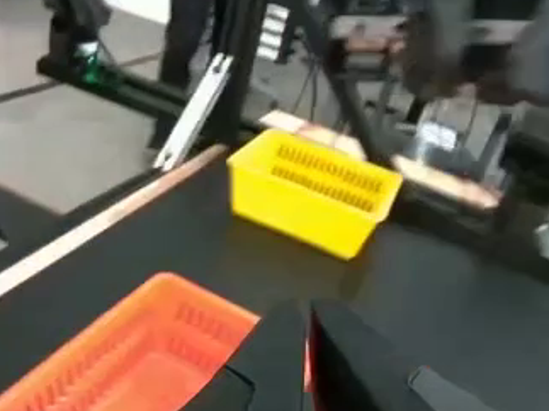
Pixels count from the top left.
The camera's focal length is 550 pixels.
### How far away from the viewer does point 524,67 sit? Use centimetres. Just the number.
20.6

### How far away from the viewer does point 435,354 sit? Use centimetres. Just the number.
42.7

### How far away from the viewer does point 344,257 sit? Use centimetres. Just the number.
52.1

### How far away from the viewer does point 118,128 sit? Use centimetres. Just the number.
250.8

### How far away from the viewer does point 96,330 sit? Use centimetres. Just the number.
29.0

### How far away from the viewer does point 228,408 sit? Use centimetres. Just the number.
6.4

